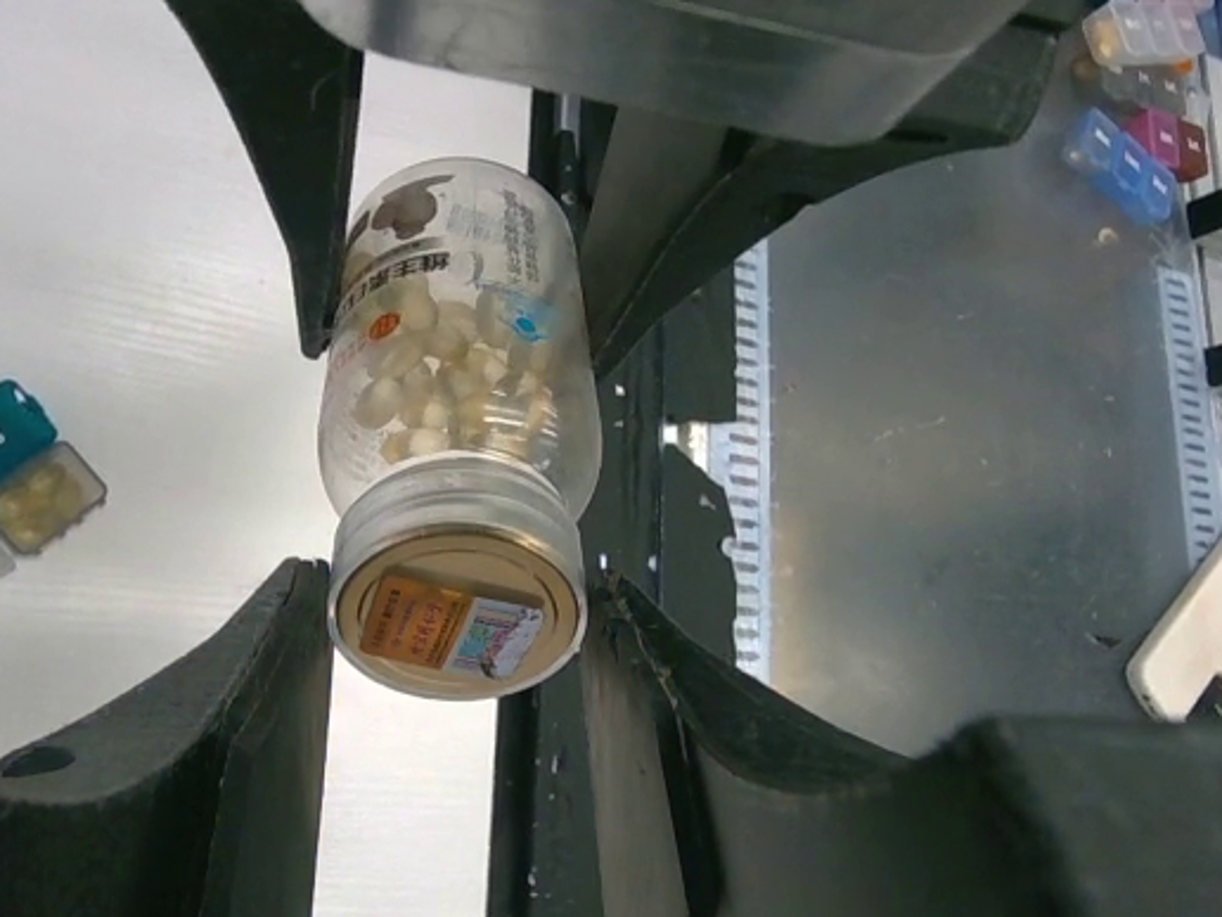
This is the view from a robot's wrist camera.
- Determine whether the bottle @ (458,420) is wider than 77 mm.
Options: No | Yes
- No
